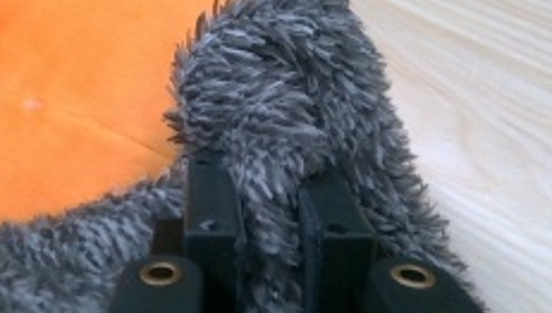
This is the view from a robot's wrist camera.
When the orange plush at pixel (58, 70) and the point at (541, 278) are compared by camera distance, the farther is the point at (541, 278).
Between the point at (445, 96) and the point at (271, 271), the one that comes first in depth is the point at (271, 271).
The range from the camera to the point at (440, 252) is 101 mm.
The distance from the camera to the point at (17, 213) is 134 mm.
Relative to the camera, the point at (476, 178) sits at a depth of 184 mm.
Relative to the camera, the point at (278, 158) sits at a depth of 88 mm.
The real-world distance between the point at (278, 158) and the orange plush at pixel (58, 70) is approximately 79 mm.
